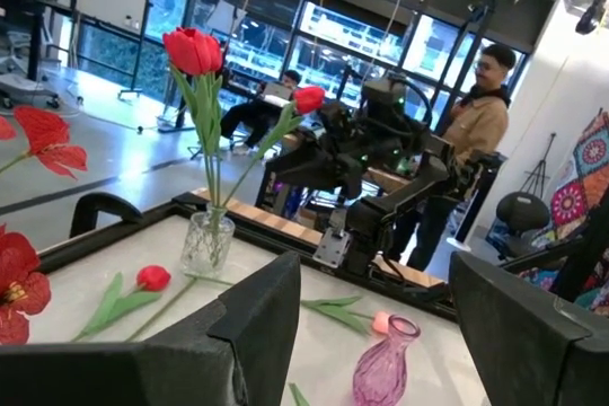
An arrow drawn on the photo from the purple vase to the leaf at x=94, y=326 points which way horizontally, right or left? left
From the camera's viewpoint, should the purple vase be moved right or left to close the sideways gap to the leaf? left
